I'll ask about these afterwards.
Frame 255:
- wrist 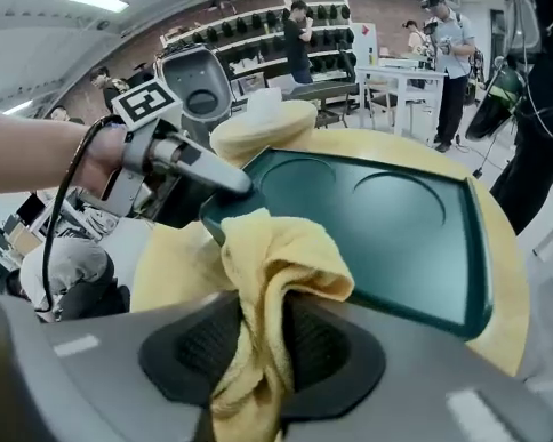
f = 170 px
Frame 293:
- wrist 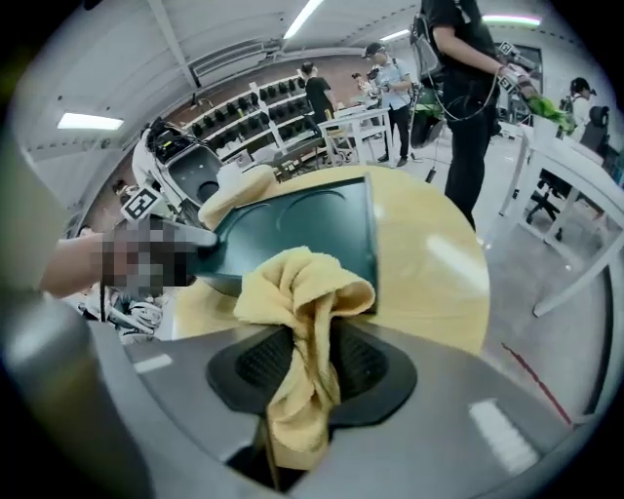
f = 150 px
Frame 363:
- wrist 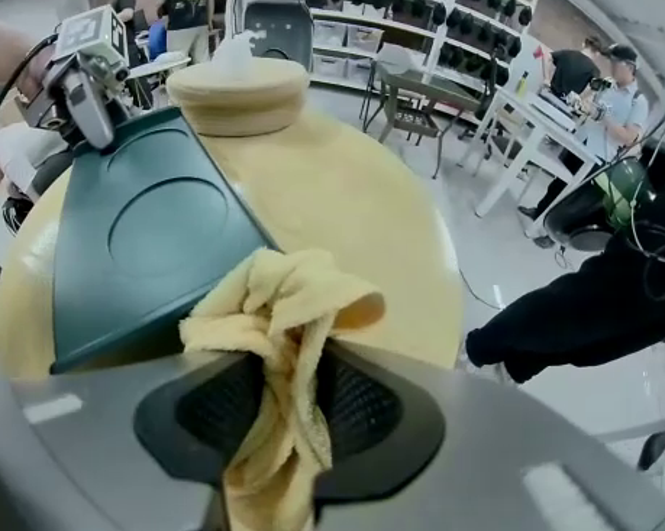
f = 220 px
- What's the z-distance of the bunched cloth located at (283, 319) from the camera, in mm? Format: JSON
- {"result_mm": 90}
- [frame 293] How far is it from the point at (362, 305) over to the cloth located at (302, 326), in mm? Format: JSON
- {"result_mm": 42}
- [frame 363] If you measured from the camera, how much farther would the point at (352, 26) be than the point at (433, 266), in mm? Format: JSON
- {"result_mm": 1430}
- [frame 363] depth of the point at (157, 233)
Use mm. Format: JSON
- {"result_mm": 119}
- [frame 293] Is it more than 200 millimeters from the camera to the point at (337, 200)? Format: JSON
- {"result": false}
